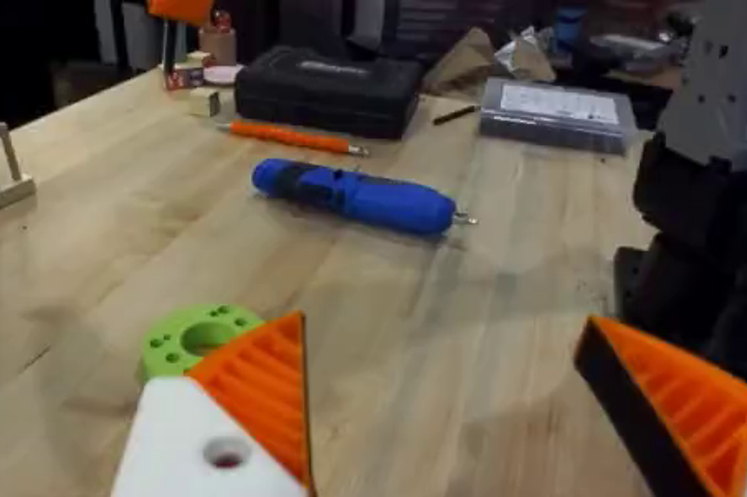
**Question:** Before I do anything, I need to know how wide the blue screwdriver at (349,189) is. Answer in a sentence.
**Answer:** The breadth of the blue screwdriver at (349,189) is about 46 mm.

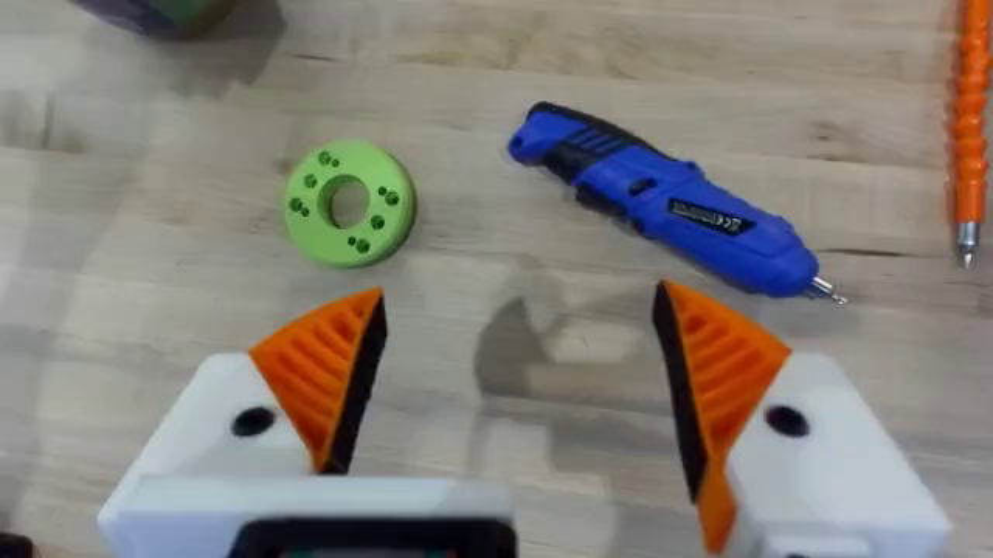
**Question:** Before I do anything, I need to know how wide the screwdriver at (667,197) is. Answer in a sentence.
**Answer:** The breadth of the screwdriver at (667,197) is about 50 mm.

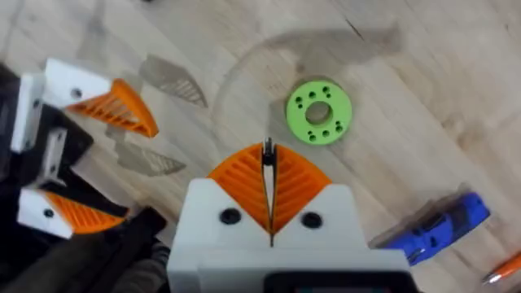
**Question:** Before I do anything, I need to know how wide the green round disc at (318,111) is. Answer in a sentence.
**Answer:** The breadth of the green round disc at (318,111) is about 88 mm.

